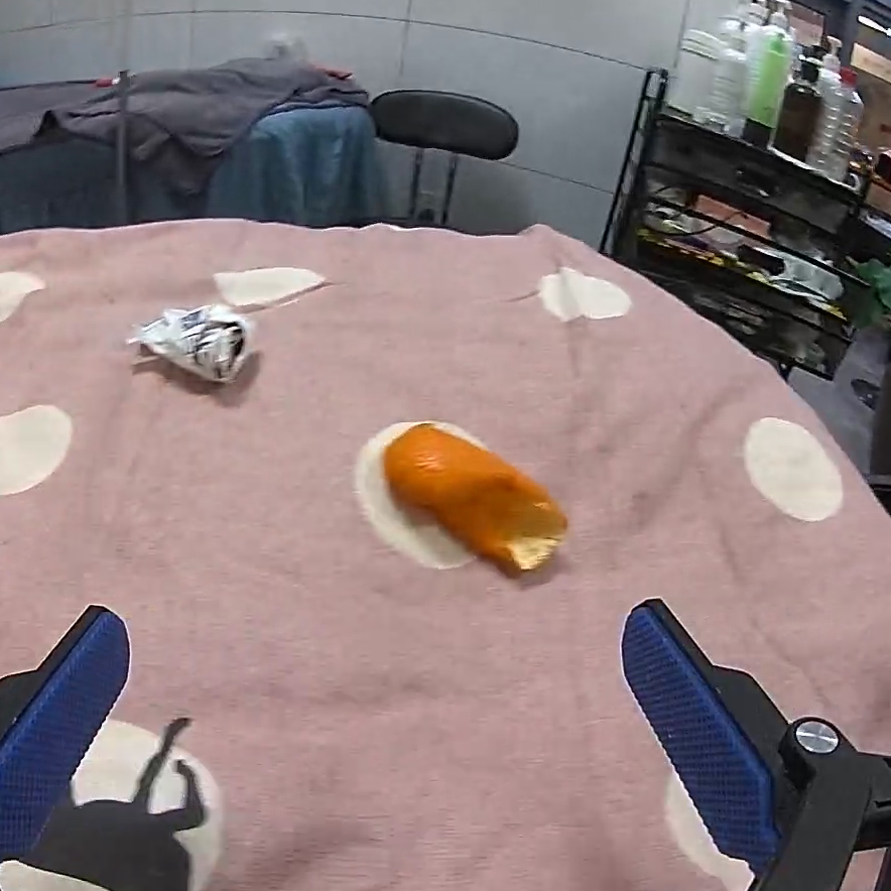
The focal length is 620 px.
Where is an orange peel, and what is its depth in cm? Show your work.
Position in the image: (469, 495)
Opposite edges: (387, 442), (556, 549)
Span in the image = √((556 − 387)² + (549 − 442)²) = 200 px
Real span ≈ 8.4 cm
Distance from the camera = focal length × real span ÷ span in the image = 620 × 8.4 ÷ 200 = 26.0 cm
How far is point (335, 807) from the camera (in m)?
0.143
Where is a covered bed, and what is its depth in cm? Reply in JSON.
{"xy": [144, 144], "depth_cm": 77.9}
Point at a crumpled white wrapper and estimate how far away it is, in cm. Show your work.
Position in the image: (199, 345)
Opposite edges: (180, 368), (210, 305)
Span in the image = √((210 − 180)² + (368 − 305)²) = 70 px
Real span ≈ 3.4 cm
Distance from the camera = focal length × real span ÷ span in the image = 620 × 3.4 ÷ 70 = 30.1 cm
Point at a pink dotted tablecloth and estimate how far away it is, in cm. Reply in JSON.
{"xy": [272, 563], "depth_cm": 21.8}
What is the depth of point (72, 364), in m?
0.311
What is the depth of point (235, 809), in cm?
13.6
